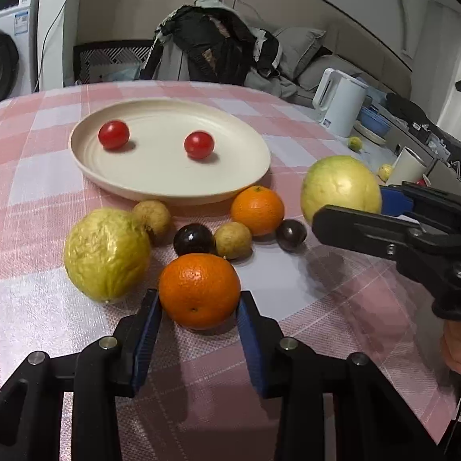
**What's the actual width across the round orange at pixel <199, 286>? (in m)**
Best guess: 0.038 m.

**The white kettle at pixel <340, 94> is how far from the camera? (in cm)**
That's 60.5 cm.

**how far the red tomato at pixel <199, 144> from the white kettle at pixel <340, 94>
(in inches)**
Somewhere around 27.9 in.

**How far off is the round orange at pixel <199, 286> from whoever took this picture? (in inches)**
The camera is 4.2 in from the round orange at pixel <199, 286>.

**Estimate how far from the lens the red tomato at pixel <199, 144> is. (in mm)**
Its depth is about 219 mm.

